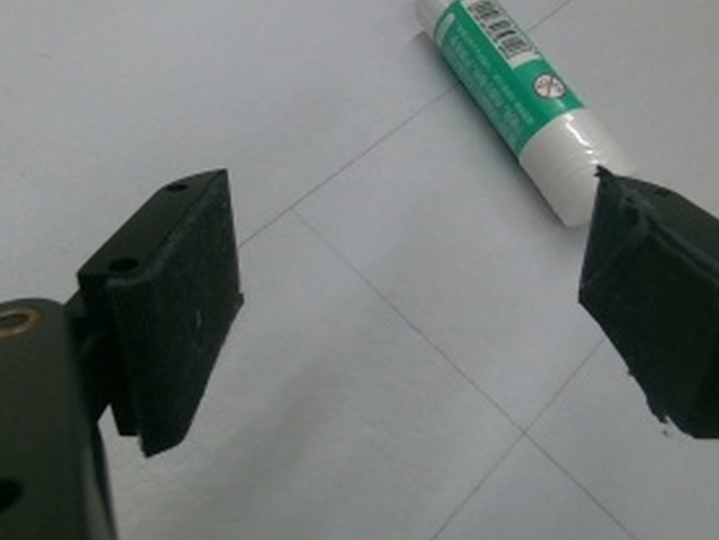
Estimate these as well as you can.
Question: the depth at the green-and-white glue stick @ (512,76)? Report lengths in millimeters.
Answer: About 170 mm.

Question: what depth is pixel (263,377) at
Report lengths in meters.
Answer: The camera is 0.149 m from pixel (263,377).

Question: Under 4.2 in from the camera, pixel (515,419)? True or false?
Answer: False

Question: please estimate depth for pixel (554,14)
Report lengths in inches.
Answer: I'd say 8.5 in.

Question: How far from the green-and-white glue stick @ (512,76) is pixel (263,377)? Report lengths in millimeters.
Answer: That's roughly 115 mm.

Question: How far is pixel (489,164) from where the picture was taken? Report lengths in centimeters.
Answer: That's 18.4 cm.

